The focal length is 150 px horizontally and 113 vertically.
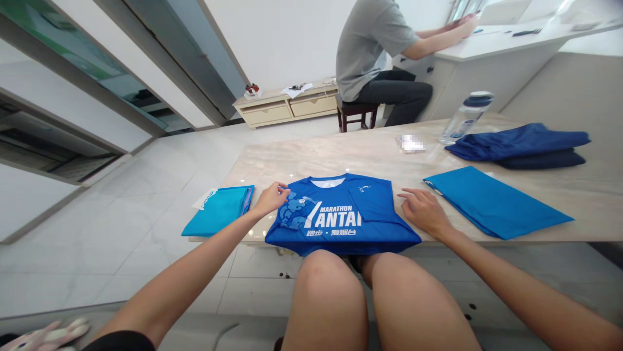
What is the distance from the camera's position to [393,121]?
3.389ft

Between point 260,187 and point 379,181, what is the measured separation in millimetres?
479

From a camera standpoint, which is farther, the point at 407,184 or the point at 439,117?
the point at 439,117

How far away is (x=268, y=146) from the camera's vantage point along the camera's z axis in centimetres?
91.7

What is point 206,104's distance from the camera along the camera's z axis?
7.287 feet

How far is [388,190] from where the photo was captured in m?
0.51

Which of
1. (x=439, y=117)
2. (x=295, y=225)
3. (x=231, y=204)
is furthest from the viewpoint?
(x=439, y=117)

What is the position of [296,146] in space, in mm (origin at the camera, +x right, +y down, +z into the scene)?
(-67, -215, 832)

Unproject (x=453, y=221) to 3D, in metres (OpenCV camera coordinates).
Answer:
(0.397, 0.166, 0.416)

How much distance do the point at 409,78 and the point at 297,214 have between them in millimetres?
1273

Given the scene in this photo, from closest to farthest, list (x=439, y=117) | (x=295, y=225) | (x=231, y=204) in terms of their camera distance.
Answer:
1. (x=295, y=225)
2. (x=231, y=204)
3. (x=439, y=117)

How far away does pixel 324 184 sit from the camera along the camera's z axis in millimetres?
591

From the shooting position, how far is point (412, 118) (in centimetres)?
96.4

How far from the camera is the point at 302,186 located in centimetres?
60.4

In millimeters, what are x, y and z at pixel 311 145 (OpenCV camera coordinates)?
(16, -218, 807)

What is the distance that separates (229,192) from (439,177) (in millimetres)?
771

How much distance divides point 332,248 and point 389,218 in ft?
0.94

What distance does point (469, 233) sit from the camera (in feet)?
1.28

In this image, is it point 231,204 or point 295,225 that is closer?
point 295,225

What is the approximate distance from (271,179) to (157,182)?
5.984ft

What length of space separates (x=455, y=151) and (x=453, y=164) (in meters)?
0.08

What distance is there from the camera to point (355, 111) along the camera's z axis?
1131mm
